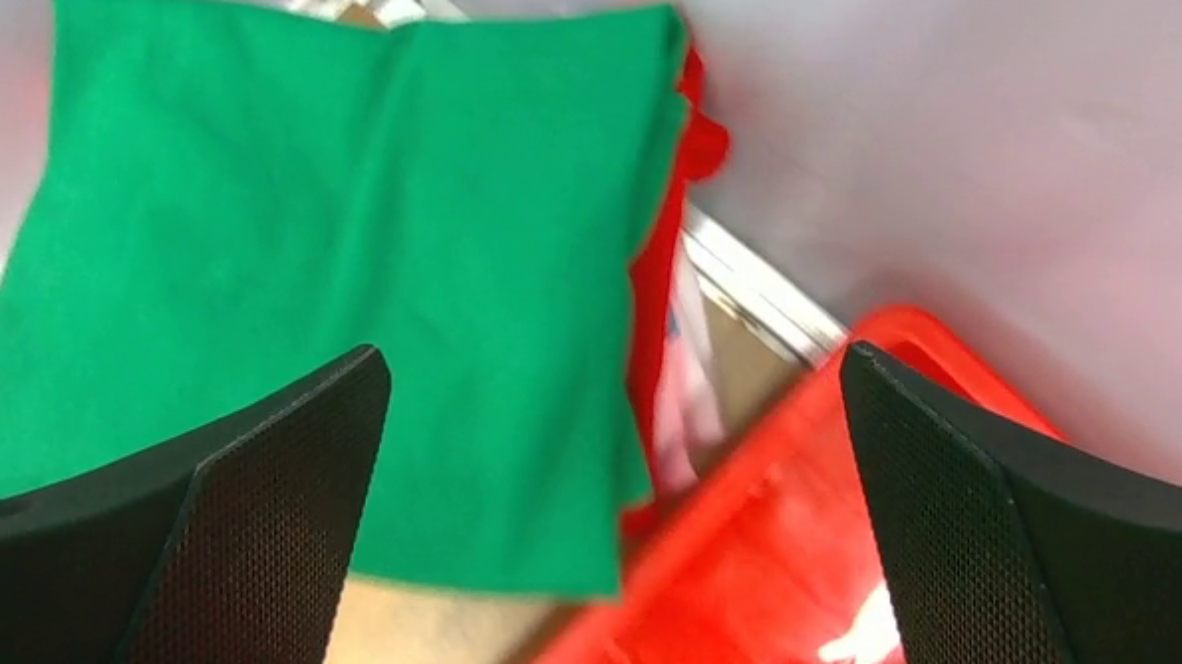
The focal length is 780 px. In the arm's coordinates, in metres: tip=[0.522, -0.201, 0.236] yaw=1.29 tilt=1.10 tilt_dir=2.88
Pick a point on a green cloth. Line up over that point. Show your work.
Green cloth: pixel (275, 191)
Spot straight below the gripper: (633, 399)
Gap right in the image ≈ -0.137 m
Gap up in the image ≈ 0.079 m
Image right, in the arm's axes = (cos(yaw), sin(yaw)) = (cos(1.29), sin(1.29)) = (0.277, 0.961)
Image up, in the arm's axes = (-sin(yaw), cos(yaw)) = (-0.961, 0.277)
Move = gap right × image right + gap up × image up = -0.137 × (0.277, 0.961) + 0.079 × (-0.961, 0.277) = (-0.114, -0.110) m
Goal = tip + move = (0.522, -0.201) + (-0.114, -0.110) = (0.408, -0.311) m
Distance to move = √((-0.114)² + (-0.110)²) = 0.158 m
Lined up before moving (within 0.02 m)? 0.158 ≥ 0.02, so no
